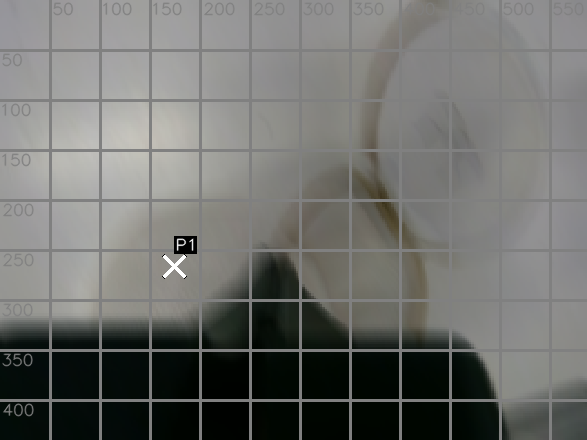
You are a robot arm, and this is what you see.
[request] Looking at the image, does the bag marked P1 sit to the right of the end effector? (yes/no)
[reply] No
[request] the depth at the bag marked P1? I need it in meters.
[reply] Approximately 0.238 meters
